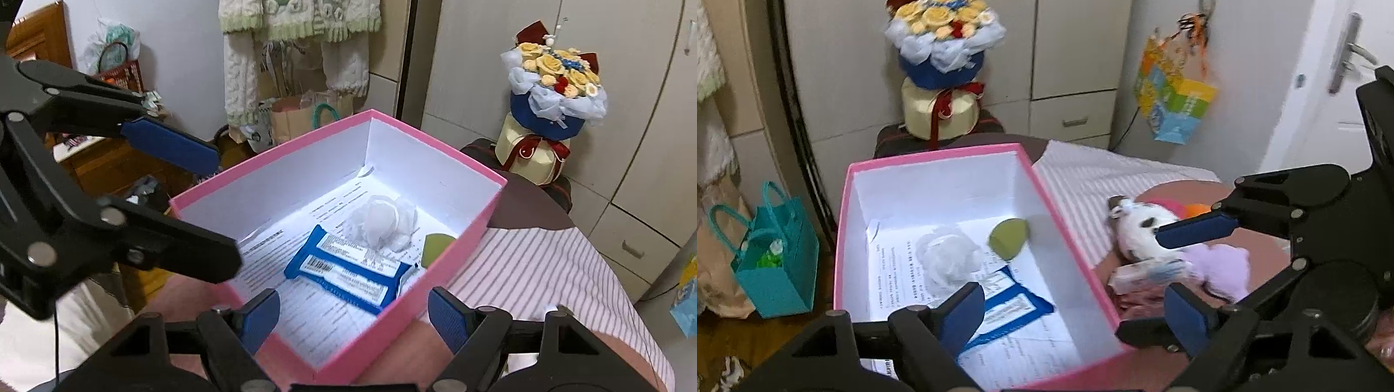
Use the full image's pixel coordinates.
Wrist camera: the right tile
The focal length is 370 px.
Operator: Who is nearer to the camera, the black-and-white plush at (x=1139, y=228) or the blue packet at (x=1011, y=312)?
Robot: The blue packet.
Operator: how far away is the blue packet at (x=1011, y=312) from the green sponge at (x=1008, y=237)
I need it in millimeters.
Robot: Roughly 101 millimeters.
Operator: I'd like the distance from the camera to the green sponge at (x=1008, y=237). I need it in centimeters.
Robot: Roughly 42.4 centimeters.
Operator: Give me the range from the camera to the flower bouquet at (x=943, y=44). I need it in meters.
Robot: Roughly 0.663 meters.
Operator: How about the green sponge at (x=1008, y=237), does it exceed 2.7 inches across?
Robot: No.
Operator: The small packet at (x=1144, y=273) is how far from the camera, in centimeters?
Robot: Roughly 38.4 centimeters.
